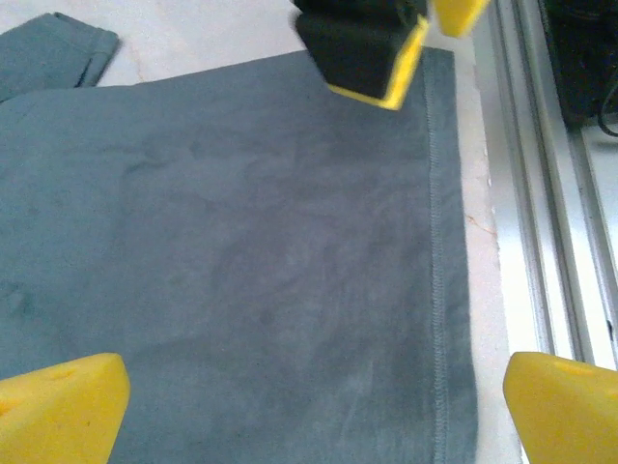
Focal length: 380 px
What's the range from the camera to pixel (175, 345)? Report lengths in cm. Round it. 25 cm
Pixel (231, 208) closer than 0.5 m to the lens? Yes
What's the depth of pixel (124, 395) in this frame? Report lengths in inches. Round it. 4 in
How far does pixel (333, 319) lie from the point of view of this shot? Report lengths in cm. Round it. 23 cm
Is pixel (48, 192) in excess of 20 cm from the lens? Yes
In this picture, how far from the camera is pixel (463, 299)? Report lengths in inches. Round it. 8 in
